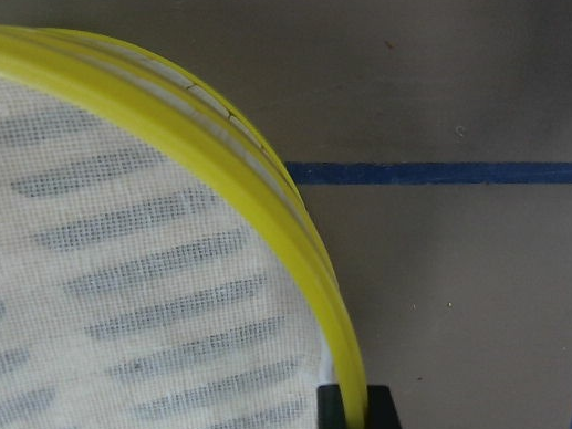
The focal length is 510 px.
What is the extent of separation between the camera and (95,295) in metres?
0.15

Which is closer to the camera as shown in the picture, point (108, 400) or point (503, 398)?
point (108, 400)

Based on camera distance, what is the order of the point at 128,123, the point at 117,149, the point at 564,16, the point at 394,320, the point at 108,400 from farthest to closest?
the point at 394,320 → the point at 564,16 → the point at 108,400 → the point at 117,149 → the point at 128,123

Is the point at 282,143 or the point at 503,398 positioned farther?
the point at 503,398

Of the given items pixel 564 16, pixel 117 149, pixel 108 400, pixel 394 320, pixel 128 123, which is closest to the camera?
pixel 128 123

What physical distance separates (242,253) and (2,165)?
0.07 meters

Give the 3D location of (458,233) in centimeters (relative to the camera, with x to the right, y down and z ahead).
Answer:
(8.2, 0.9, 23.8)

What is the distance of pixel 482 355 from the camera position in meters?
0.26

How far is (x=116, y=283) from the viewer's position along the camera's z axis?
0.15 meters

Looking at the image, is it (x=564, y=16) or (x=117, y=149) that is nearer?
(x=117, y=149)

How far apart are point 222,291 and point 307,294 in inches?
1.81

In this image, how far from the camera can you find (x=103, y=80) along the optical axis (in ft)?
0.33

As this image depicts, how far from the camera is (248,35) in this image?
0.21 meters

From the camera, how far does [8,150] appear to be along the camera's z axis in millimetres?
139

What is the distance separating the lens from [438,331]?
252 mm

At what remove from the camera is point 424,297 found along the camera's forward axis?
24.7 cm

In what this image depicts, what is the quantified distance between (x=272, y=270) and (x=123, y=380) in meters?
0.06

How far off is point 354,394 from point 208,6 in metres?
0.16

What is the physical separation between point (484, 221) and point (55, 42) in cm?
19.5

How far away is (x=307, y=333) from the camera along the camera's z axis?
15.1 cm

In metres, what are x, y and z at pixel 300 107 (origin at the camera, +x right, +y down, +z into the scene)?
(0.006, -0.046, 0.222)

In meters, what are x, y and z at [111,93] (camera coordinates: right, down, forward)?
(-0.033, -0.023, 0.099)

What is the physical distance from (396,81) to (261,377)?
13.6 cm
